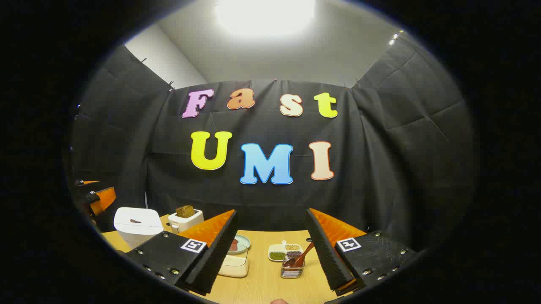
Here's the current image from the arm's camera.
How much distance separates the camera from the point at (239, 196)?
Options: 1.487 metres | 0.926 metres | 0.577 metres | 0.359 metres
0.926 metres
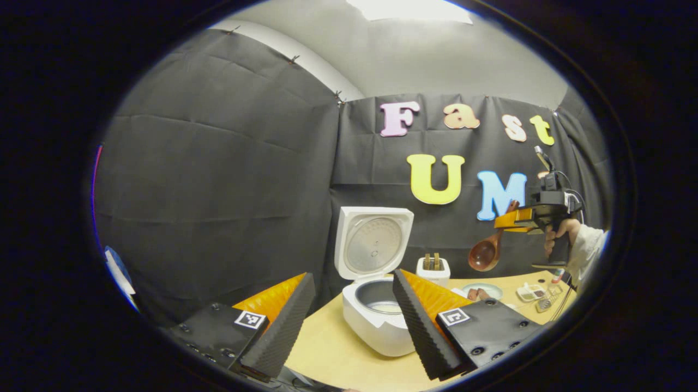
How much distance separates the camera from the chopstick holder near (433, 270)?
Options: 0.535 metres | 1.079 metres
0.535 metres
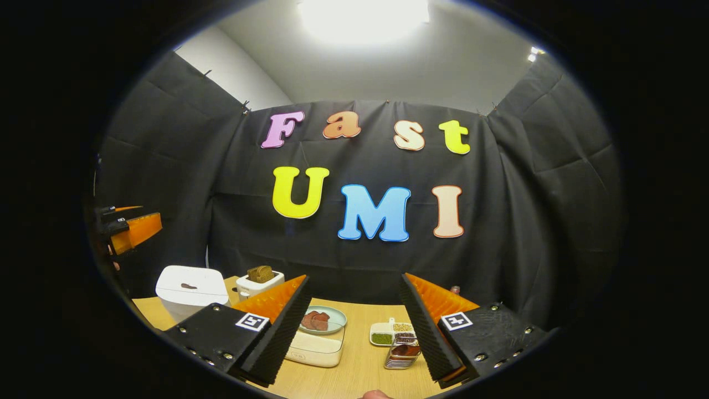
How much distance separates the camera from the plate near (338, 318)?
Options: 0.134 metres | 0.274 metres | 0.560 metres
0.560 metres
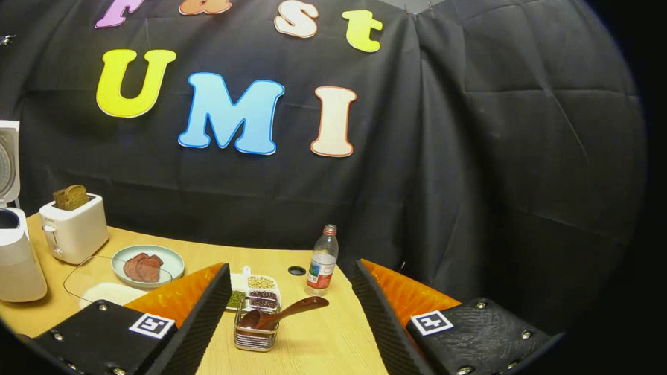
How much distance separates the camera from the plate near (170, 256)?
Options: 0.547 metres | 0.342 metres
0.547 metres
